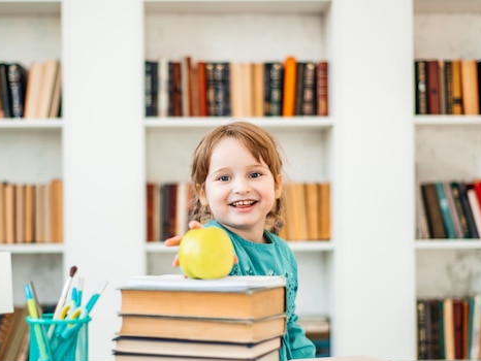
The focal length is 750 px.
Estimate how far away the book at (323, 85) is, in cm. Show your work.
Endpoints: (322, 61), (322, 116)
Real size ≈ 23.1 cm
Size in the image = 116 − 61 = 55 px
Distance = focal length × real size ÷ size in the image = 750 × 23.1 ÷ 55 = 315.0 cm
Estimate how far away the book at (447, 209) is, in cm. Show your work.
Endpoints: (438, 182), (452, 238)
Real size ≈ 24.5 cm
Size in the image = √((452 − 438)² + (238 − 182)²) = 58 px
Distance = focal length × real size ÷ size in the image = 750 × 24.5 ÷ 58 = 316.8 cm
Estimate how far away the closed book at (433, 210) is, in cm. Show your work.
Endpoints: (428, 183), (439, 238)
Real size ≈ 23.9 cm
Size in the image = √((439 − 428)² + (238 − 183)²) = 56 px
Distance = focal length × real size ÷ size in the image = 750 × 23.9 ÷ 56 = 320.1 cm
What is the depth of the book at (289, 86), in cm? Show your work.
Endpoints: (290, 56), (288, 116)
Real size ≈ 25.5 cm
Size in the image = √((290 − 288)² + (116 − 56)²) = 60 px
Distance = focal length × real size ÷ size in the image = 750 × 25.5 ÷ 60 = 318.8 cm
